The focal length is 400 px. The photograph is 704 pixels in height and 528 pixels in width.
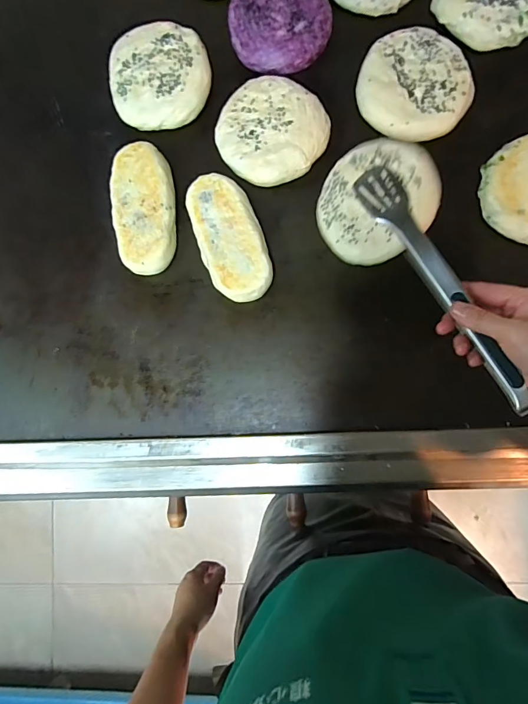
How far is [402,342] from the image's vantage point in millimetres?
426

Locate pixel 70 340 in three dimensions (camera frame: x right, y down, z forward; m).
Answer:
(-0.226, -0.013, 0.462)

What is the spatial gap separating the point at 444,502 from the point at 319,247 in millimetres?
1165

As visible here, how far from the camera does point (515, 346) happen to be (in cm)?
32.6

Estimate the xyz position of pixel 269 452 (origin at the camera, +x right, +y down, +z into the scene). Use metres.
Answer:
(0.005, 0.109, 0.427)

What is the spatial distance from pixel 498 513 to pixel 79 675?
1.58m

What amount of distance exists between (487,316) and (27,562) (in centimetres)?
173.8

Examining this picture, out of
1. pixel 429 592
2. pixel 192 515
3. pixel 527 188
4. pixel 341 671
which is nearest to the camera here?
pixel 341 671

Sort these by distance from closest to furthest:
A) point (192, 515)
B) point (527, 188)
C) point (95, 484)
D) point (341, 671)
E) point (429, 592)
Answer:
1. point (341, 671)
2. point (429, 592)
3. point (527, 188)
4. point (95, 484)
5. point (192, 515)

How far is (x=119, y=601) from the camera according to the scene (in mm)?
1409

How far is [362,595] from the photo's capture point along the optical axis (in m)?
0.27

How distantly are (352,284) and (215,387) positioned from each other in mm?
189

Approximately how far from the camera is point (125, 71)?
1.517 ft

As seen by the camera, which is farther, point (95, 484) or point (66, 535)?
point (66, 535)

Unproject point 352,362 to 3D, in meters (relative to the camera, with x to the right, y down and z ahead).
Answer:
(0.098, 0.011, 0.435)

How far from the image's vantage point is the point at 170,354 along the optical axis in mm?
450

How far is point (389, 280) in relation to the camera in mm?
424

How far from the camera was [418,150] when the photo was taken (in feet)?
1.31

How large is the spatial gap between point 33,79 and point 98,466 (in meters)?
0.49

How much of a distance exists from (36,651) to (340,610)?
170.1 centimetres

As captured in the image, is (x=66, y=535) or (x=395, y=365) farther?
(x=66, y=535)

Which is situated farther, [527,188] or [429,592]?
[527,188]

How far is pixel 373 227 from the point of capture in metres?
0.41
